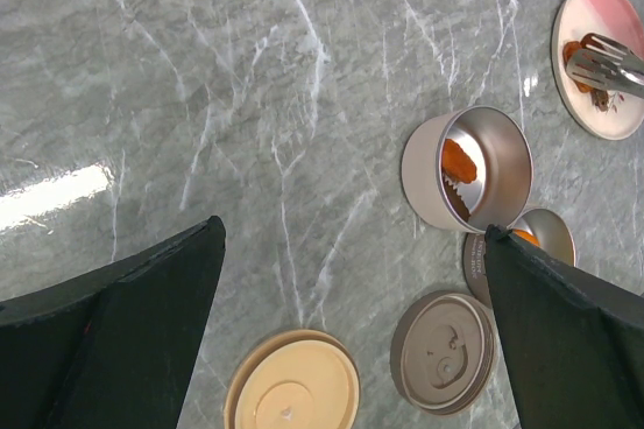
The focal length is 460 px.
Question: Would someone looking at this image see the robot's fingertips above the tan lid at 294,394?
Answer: Yes.

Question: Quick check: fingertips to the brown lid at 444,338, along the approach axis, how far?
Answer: About 8 cm along the axis.

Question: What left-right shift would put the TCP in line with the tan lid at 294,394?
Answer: Best guess: 6 cm to the left.

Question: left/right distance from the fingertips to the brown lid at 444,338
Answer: Best guess: 8 cm to the right.

